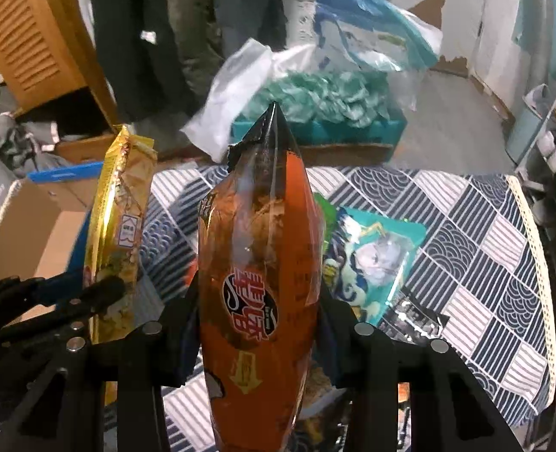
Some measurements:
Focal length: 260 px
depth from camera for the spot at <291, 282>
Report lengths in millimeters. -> 87
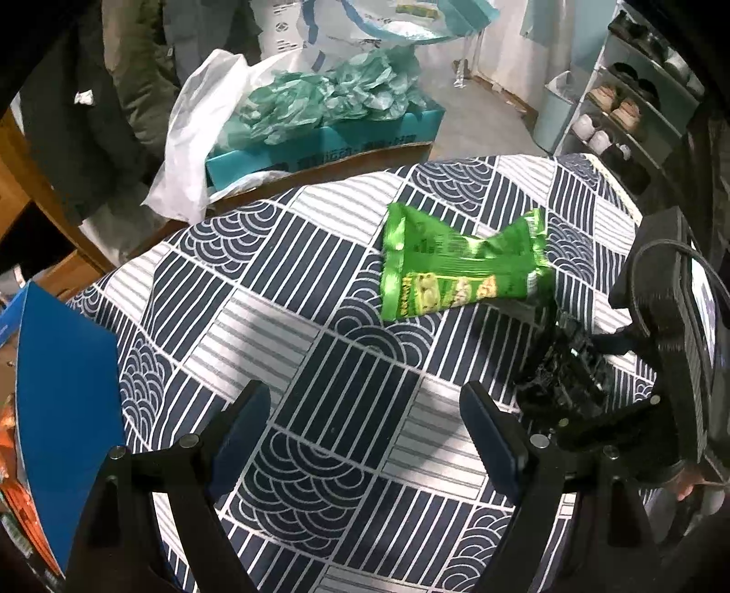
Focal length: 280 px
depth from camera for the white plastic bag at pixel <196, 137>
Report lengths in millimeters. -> 253
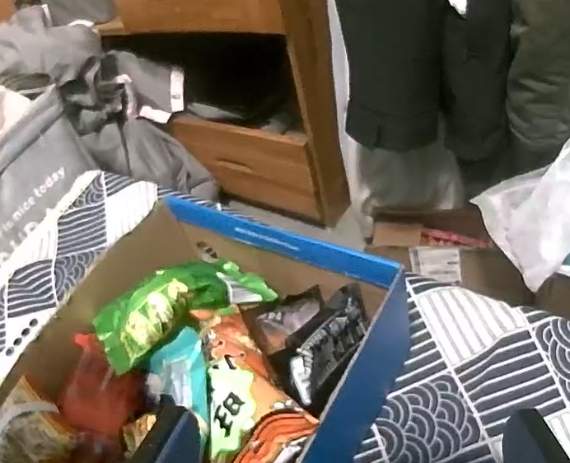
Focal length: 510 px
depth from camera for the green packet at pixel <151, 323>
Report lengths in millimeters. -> 349
